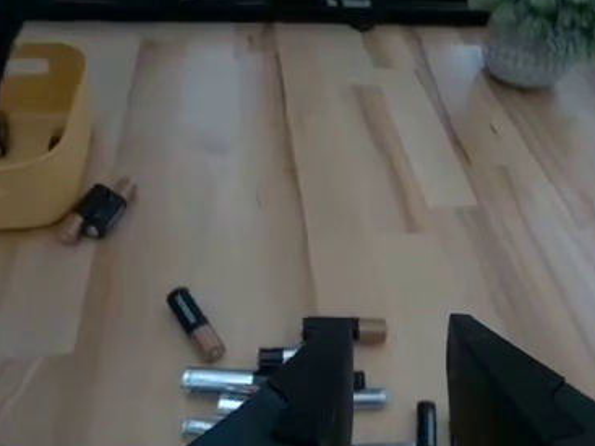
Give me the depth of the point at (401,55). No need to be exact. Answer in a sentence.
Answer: Seen from the camera, the point at (401,55) lies at a depth of 22 inches.
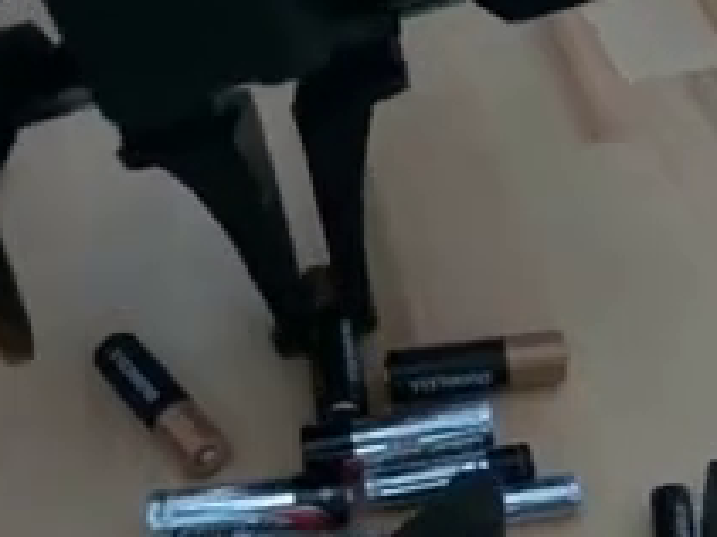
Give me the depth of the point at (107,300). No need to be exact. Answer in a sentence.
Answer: Seen from the camera, the point at (107,300) lies at a depth of 13 inches.
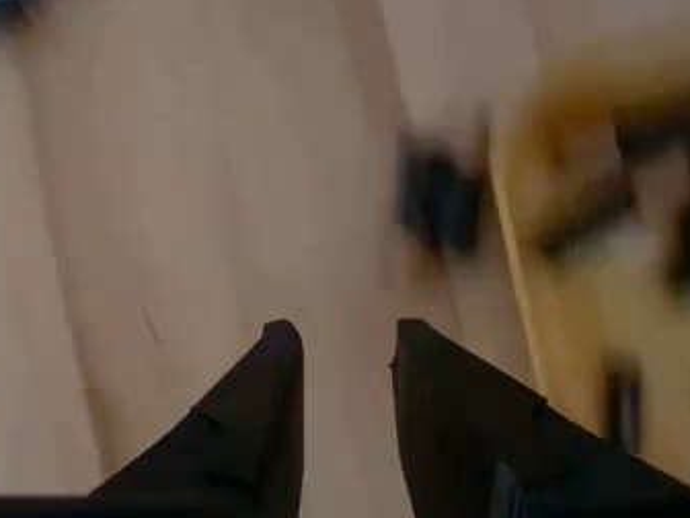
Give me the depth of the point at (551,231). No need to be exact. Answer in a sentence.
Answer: Seen from the camera, the point at (551,231) lies at a depth of 9 inches.
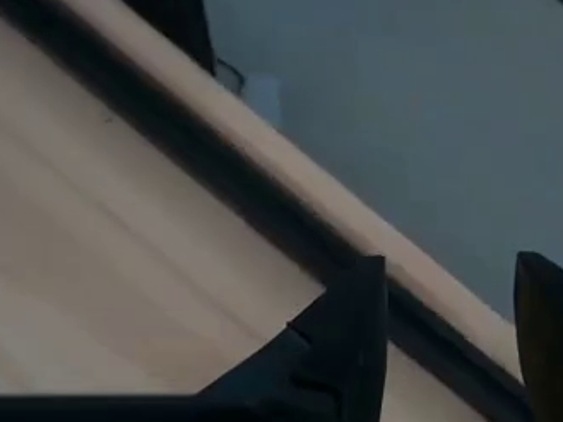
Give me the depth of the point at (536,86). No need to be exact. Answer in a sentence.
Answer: Seen from the camera, the point at (536,86) lies at a depth of 47 inches.
